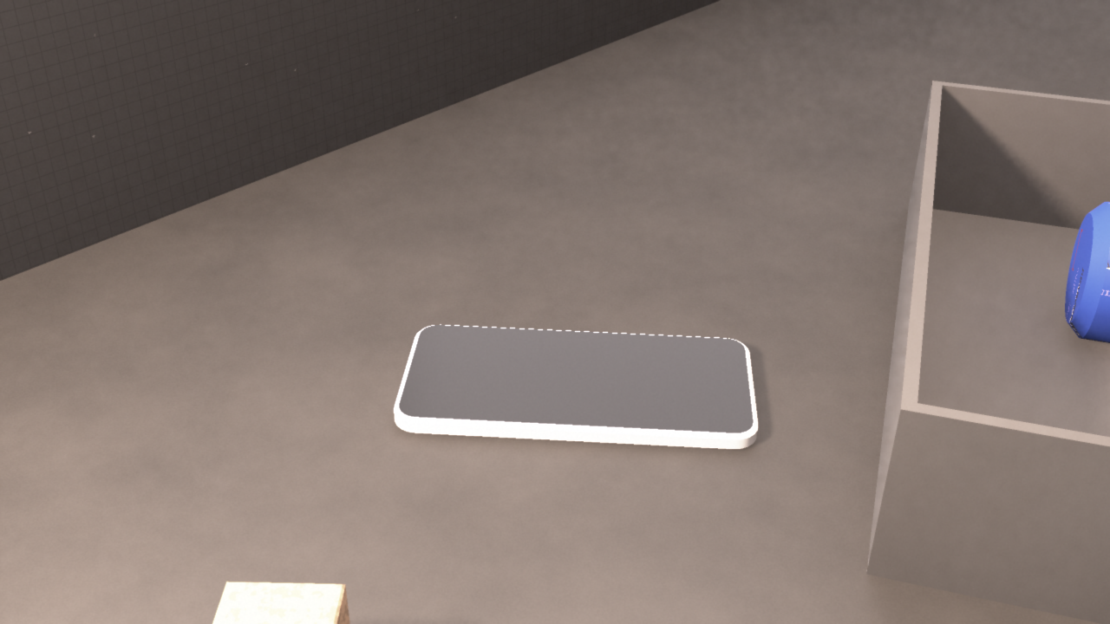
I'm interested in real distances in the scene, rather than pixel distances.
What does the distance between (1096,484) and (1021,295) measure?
222mm

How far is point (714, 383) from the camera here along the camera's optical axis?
20.50 inches

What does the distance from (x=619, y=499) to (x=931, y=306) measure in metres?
0.210

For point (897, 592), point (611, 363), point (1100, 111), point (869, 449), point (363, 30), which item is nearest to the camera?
point (897, 592)

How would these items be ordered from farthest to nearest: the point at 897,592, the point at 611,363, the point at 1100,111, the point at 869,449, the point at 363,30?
the point at 363,30
the point at 1100,111
the point at 611,363
the point at 869,449
the point at 897,592

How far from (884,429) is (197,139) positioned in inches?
20.02

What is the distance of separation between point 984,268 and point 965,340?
0.236ft

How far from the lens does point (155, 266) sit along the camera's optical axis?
615mm

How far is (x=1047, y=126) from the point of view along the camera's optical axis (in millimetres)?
628

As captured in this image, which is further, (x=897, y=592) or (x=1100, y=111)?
(x=1100, y=111)

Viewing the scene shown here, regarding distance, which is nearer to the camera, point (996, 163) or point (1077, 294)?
point (1077, 294)

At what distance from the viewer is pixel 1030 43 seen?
2.958ft

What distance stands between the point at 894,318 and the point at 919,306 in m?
0.134

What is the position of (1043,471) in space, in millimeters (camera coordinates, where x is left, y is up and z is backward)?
(-159, -52, -393)

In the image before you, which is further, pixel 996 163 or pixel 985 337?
pixel 996 163

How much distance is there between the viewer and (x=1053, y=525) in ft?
1.321

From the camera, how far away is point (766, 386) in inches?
20.98

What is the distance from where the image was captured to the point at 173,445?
19.47 inches

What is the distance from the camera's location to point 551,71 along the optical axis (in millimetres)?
845

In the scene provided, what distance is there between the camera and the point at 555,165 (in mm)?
718

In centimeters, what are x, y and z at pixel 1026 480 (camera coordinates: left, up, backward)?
(-15.5, -5.6, -39.7)

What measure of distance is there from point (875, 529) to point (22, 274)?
43.3 cm

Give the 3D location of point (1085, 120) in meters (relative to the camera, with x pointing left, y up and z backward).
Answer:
(-0.273, 0.099, -0.621)
